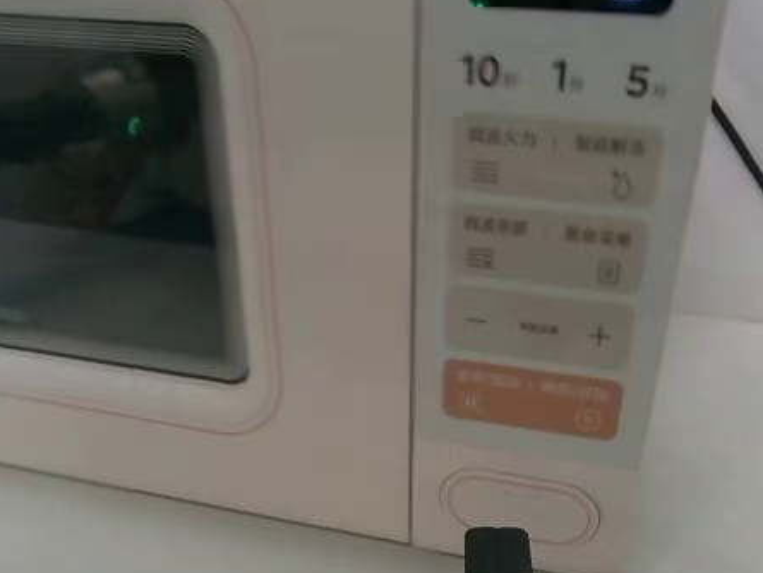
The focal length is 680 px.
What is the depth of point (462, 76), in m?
0.186
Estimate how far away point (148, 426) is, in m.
0.272
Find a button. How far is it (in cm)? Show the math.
Pixel: (559, 515)
Endpoints: (441, 491), (599, 523)
Apparent size = sqrt((599 - 441)**2 + (523 - 491)**2) = 161 px
Actual size ~ 5.8 cm
Distance from the camera = focal length * actual size / apparent size = 680 * 5.8 / 161 = 24.5 cm
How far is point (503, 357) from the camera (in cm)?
22.0
